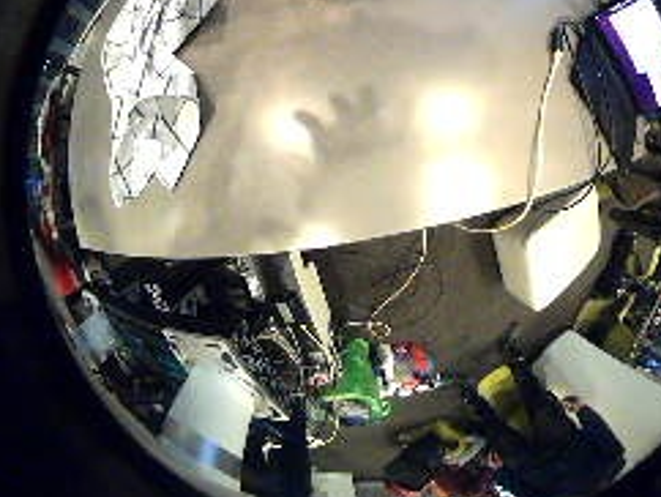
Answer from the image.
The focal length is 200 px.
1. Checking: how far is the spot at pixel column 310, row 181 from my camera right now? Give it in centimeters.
The camera is 22.5 cm from the spot at pixel column 310, row 181.
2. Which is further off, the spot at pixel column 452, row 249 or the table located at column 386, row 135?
The spot at pixel column 452, row 249 is the farther one.
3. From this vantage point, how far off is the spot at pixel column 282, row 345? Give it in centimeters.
I'd say 71.0 cm.
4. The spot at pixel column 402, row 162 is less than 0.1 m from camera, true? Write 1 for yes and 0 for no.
0
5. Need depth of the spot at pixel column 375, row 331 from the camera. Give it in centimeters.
Its depth is about 119.1 cm.
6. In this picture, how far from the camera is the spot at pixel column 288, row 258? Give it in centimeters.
About 63.9 cm from the camera.
